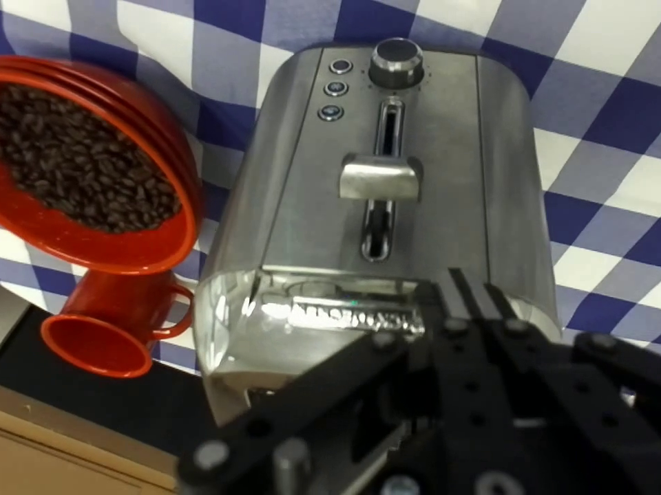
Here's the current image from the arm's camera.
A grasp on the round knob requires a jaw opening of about 2.4 cm.
